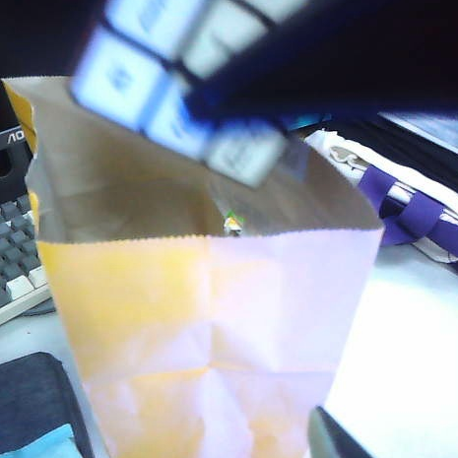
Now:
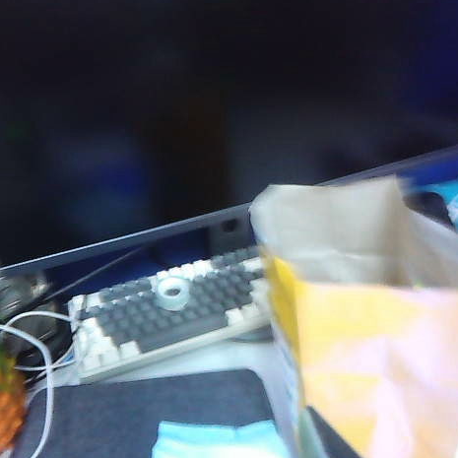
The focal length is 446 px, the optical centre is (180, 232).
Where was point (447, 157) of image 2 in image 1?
hidden
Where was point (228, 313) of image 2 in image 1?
[10, 285]
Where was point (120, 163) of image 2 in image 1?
out of view
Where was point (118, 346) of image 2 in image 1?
out of view
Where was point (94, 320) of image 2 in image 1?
out of view
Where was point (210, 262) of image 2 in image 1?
out of view
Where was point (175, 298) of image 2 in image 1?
out of view
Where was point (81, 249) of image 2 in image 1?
out of view
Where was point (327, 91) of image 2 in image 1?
out of view
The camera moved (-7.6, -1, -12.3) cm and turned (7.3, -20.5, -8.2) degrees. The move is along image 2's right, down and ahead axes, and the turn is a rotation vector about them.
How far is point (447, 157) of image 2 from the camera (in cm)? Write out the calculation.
Same point in image 1: hidden, so can't triangulate
Estimated depth ≈ 60.1 cm
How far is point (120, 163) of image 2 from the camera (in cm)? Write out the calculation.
Same point in image 1: out of view, so can't triangulate
Estimated depth ≈ 46.6 cm
